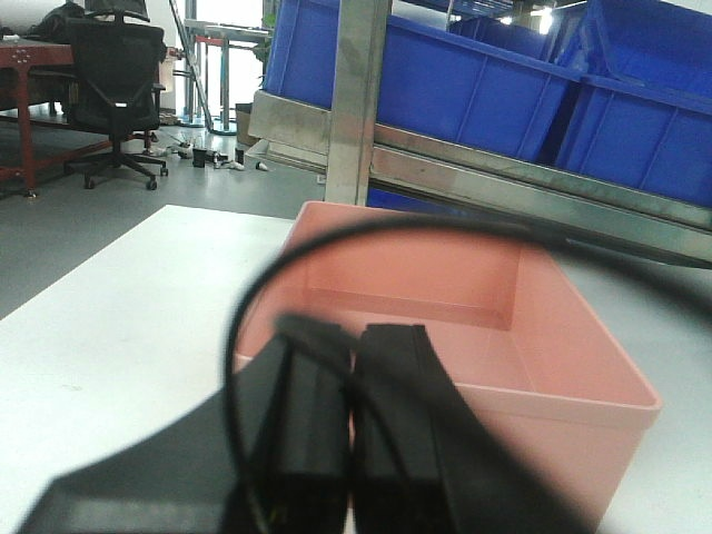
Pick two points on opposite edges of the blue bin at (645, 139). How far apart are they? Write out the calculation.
Actual span ≈ 14.5 cm
Edges: (633, 187), (658, 90)
Apparent span = √((658 − 633)² + (187 − 90)²) = 100 px
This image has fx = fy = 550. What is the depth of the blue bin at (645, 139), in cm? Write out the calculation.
Depth = focal length × actual span ÷ apparent span = 550 × 14.5 ÷ 100 = 79.8 cm
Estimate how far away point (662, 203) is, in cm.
83.4
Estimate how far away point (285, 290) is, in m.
0.48
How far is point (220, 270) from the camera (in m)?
0.63
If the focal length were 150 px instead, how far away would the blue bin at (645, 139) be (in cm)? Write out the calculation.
Depth = focal length × actual span ÷ apparent span = 150 × 14.5 ÷ 100 = 21.8 cm
